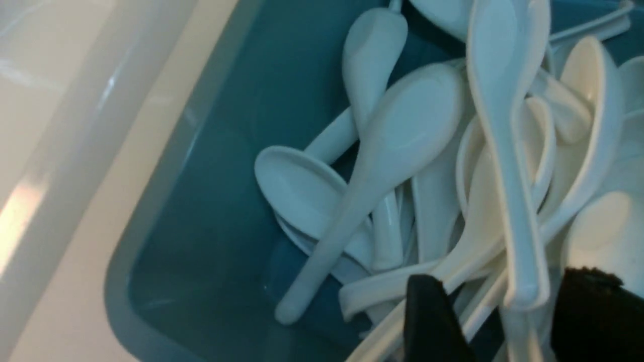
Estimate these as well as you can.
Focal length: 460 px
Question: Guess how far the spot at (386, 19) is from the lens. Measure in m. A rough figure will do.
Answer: Around 0.23m.

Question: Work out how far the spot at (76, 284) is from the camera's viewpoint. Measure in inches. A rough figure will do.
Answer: It's roughly 12in from the lens.

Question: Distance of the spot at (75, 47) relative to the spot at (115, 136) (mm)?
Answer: approx 97mm

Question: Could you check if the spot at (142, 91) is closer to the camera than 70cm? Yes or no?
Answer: Yes.

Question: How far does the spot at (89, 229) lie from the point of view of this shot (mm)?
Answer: Around 306mm.

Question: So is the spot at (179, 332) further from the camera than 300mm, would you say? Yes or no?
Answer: No.

